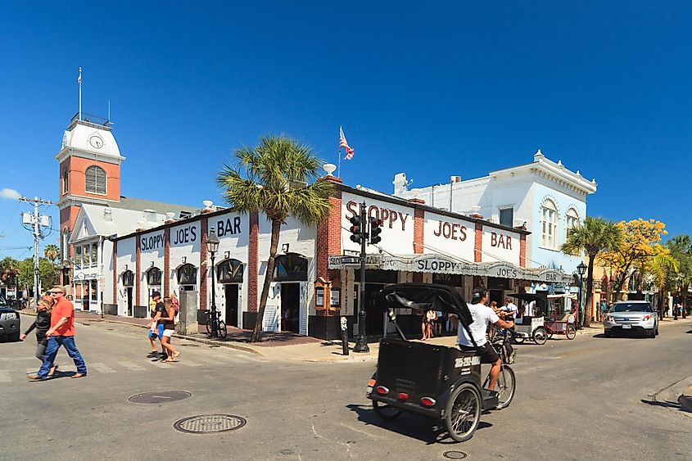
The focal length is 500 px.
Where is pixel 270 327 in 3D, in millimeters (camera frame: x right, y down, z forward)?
(-3206, 4146, 21078)

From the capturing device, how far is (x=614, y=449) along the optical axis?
6035mm

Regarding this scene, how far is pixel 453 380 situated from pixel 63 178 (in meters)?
57.5

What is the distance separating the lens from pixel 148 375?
35.1 ft

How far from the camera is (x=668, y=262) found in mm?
41531

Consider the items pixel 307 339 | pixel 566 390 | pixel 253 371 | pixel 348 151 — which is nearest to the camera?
pixel 566 390

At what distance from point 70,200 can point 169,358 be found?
145 ft

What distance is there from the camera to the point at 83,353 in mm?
14430

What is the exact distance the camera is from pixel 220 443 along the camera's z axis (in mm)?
5895

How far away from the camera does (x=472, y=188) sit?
34.3 meters

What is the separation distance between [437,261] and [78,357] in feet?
40.6

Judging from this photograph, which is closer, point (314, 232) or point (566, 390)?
point (566, 390)

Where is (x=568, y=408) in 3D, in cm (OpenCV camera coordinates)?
(366, 292, 814)

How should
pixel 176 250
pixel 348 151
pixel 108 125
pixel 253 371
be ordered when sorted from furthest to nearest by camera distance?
pixel 108 125 → pixel 176 250 → pixel 348 151 → pixel 253 371

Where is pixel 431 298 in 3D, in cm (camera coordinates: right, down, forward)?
(114, 90, 659)

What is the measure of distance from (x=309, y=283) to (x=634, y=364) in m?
11.1

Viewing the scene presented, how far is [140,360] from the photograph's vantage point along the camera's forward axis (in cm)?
1318

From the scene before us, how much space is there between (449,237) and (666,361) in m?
10.7

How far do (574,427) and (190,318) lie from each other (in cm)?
1651

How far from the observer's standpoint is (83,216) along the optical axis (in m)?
42.4

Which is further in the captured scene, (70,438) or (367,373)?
(367,373)

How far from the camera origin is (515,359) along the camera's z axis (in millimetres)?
14164

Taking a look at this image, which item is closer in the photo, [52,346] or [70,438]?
[70,438]
